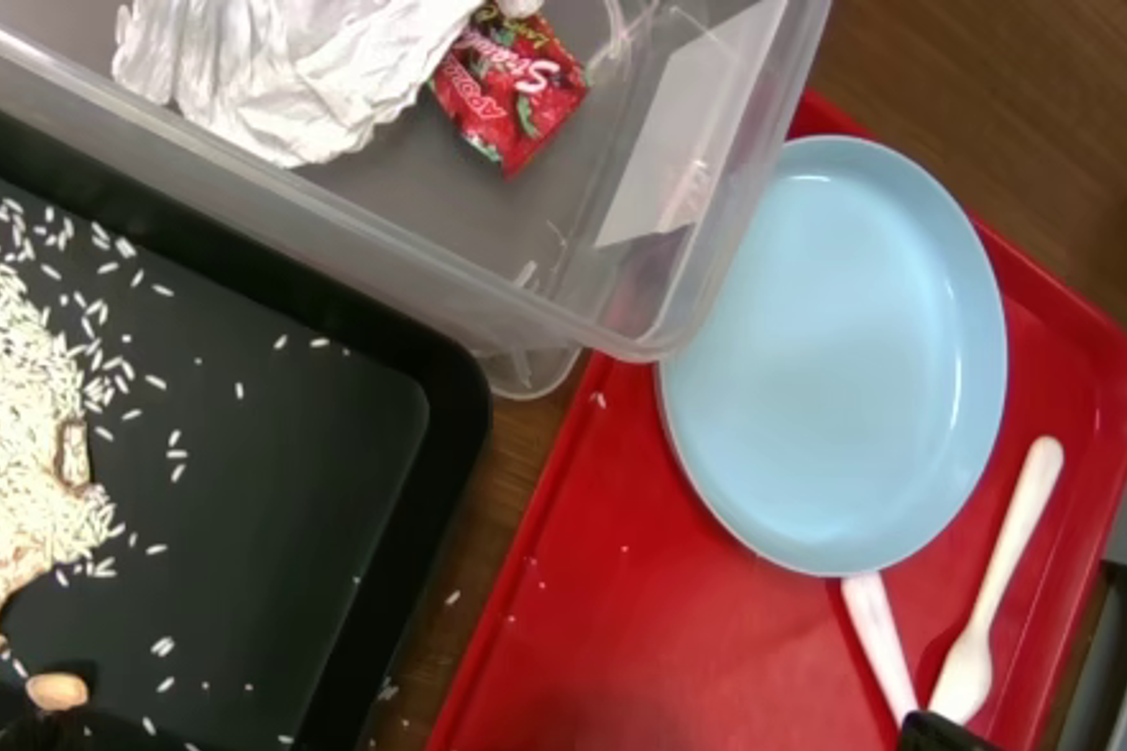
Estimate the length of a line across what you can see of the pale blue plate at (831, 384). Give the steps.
True span ≈ 18.2 cm
Edges: (750, 546), (948, 193)
Span in the image = √((948 − 750)² + (546 − 193)²) = 405 px
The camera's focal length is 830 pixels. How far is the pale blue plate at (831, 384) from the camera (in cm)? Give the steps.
Distance = focal length × true span ÷ span in the image = 830 × 18.2 ÷ 405 = 37.3 cm
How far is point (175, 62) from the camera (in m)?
0.258
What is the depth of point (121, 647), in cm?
27.4
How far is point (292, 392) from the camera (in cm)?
29.0
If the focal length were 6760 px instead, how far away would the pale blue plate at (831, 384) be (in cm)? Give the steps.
Distance = focal length × true span ÷ span in the image = 6760 × 18.2 ÷ 405 = 303.8 cm
